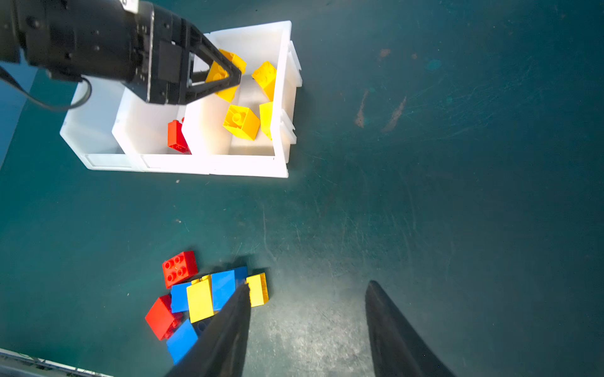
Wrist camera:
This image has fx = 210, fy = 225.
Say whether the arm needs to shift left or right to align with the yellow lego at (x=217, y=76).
From what I can see, left.

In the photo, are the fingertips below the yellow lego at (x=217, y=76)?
Yes.

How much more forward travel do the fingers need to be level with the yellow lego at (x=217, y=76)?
Roughly 197 millimetres ahead of the tips.

